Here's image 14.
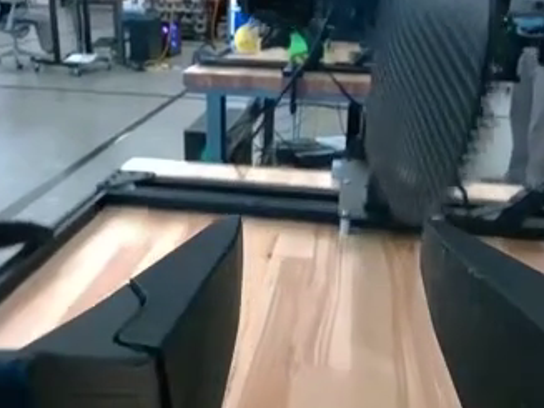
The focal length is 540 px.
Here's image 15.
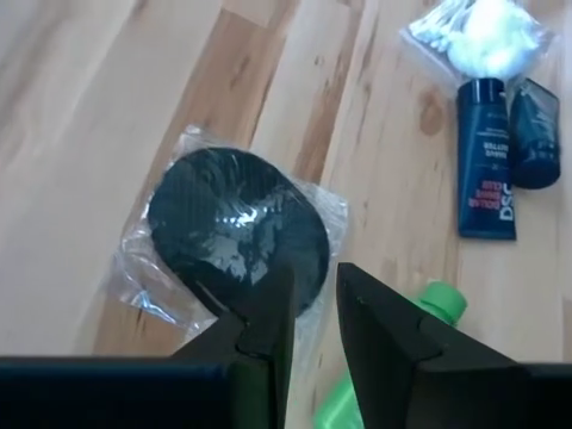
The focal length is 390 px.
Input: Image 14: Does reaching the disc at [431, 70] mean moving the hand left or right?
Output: Right
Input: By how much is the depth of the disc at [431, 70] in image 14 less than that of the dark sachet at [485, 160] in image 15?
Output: 4 in
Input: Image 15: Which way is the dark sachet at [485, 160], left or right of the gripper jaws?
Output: Right
